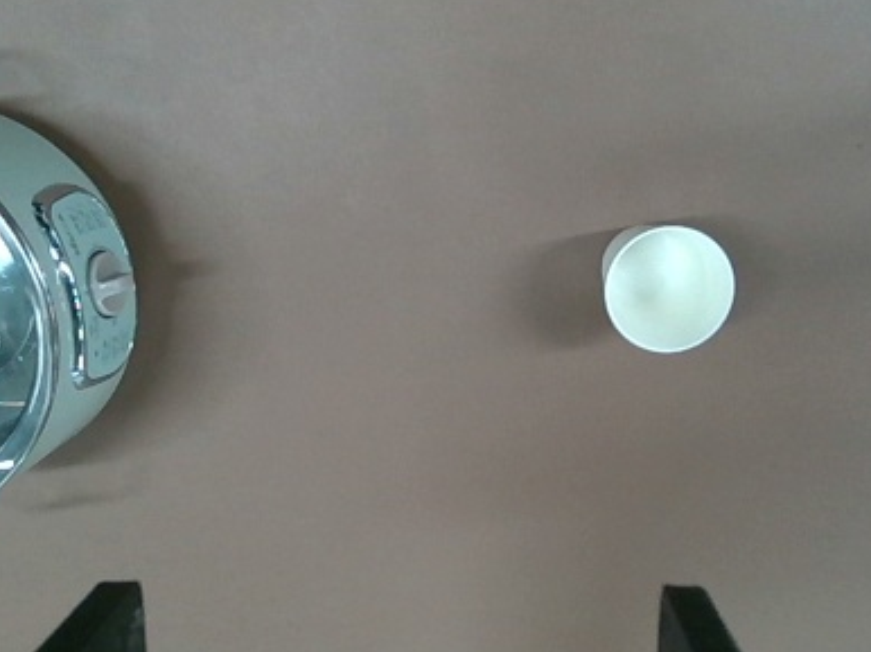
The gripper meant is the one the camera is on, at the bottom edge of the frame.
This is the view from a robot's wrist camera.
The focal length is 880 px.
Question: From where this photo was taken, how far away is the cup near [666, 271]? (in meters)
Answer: 0.53 meters

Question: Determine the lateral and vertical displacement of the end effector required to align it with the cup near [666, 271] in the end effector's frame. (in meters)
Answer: right: 0.14 meters / up: 0.05 meters

